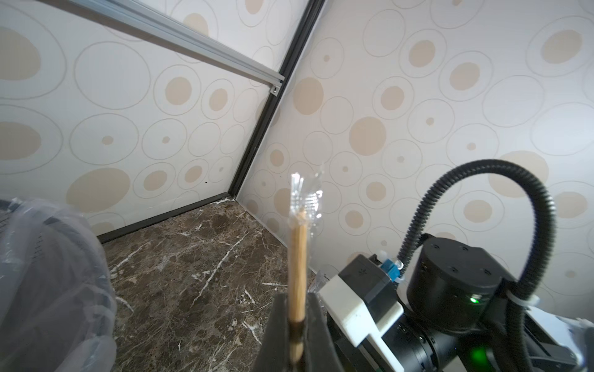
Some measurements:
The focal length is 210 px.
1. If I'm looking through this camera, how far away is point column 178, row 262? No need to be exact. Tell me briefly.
Depth: 497 mm.
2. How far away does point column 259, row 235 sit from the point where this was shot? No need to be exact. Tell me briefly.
706 mm.
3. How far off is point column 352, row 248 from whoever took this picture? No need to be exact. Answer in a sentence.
That's 705 mm.
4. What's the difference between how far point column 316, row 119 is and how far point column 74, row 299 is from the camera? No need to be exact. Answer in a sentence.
It's 503 mm deeper.
